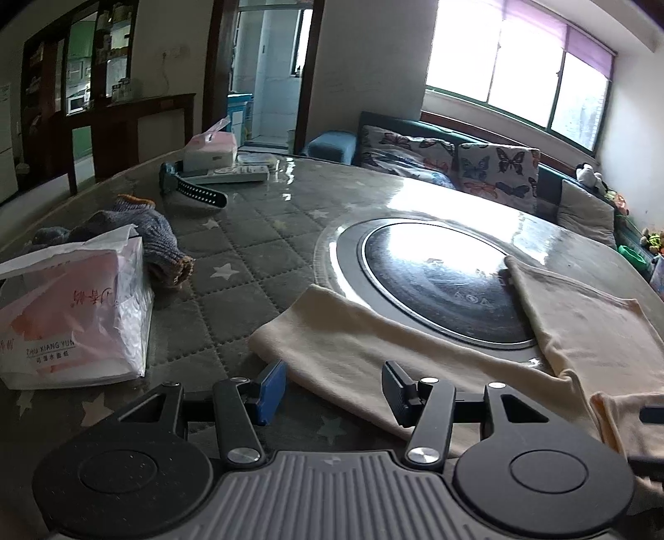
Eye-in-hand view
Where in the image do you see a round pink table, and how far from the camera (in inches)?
I can't tell, because I don't see any round pink table.

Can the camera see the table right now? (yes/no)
Yes

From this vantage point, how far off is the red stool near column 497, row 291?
I don't see the red stool anywhere in the frame.

